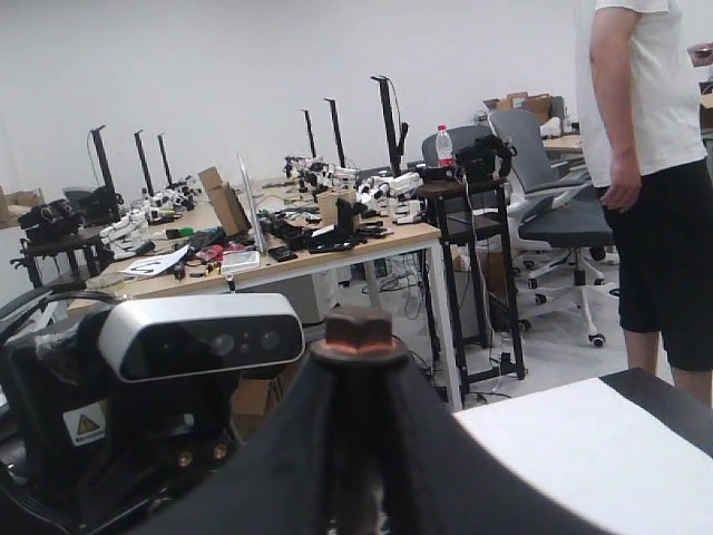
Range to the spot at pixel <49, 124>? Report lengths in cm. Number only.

411.0

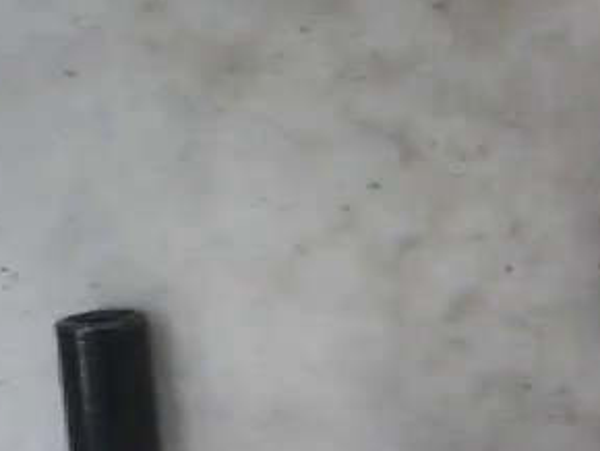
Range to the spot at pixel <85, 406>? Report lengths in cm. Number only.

18.7

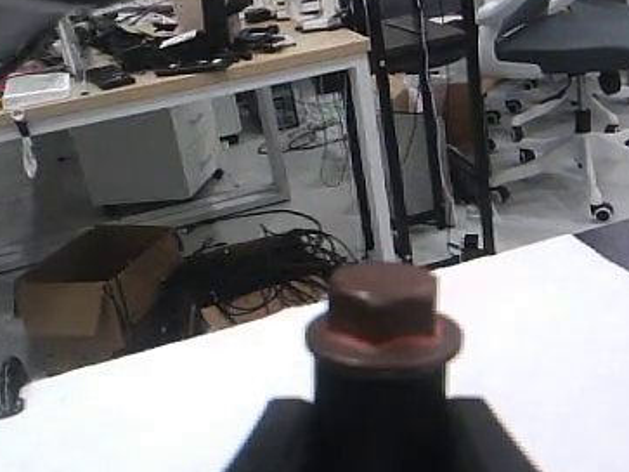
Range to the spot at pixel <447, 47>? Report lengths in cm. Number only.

216.2

